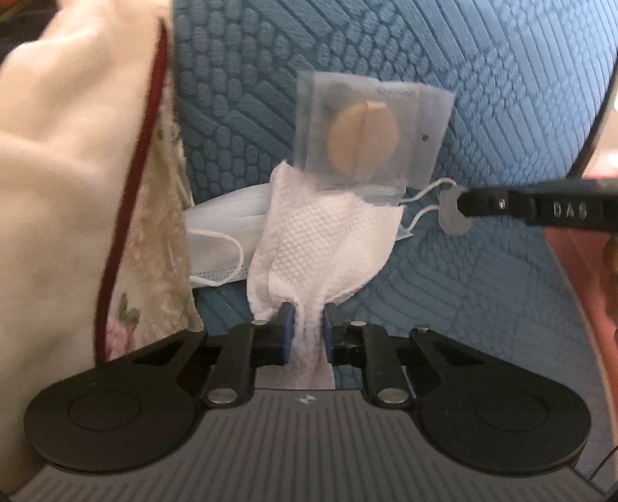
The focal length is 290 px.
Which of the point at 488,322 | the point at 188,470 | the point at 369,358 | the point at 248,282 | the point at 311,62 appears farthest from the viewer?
the point at 488,322

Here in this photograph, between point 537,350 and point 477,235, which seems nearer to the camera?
point 537,350

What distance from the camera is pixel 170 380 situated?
2.42 inches

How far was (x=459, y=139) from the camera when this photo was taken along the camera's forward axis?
0.19 m

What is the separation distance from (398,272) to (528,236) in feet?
0.57

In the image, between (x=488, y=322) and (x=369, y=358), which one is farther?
(x=488, y=322)

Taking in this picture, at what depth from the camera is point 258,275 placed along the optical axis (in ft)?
0.52

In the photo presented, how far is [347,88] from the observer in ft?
0.48

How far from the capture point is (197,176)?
16.1 cm

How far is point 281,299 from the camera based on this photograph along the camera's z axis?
151 millimetres

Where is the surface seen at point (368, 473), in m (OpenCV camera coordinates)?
(0.010, 0.041, 0.038)

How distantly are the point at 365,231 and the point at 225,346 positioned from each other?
0.389 feet

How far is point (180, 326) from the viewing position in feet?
0.44

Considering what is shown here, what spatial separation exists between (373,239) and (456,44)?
139mm

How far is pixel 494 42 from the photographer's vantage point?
12.5 cm

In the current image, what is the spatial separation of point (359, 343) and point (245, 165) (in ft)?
0.39

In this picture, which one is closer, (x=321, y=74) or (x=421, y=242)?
(x=321, y=74)

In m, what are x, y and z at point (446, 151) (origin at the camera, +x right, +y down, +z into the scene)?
(0.104, -0.069, 0.194)

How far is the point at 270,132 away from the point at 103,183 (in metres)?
0.10

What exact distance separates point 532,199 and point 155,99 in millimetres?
179

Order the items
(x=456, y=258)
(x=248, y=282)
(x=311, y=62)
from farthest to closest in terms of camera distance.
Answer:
(x=456, y=258)
(x=248, y=282)
(x=311, y=62)

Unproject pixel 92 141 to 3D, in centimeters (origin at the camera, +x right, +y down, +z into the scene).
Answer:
(-6.6, -3.1, 6.6)

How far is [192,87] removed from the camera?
0.12 m
